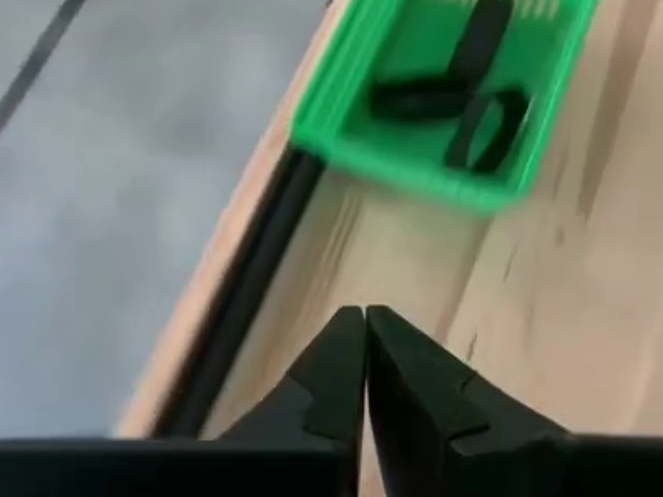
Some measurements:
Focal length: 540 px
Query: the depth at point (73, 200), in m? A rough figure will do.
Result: approximately 1.37 meters
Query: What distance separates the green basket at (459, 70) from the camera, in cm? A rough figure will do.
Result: approximately 29 centimeters
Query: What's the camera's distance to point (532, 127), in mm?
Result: approximately 241 millimeters
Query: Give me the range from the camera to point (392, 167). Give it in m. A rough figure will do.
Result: approximately 0.24 meters
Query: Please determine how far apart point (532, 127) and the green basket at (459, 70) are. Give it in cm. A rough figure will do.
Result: approximately 7 centimeters
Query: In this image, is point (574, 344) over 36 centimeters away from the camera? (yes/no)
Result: no
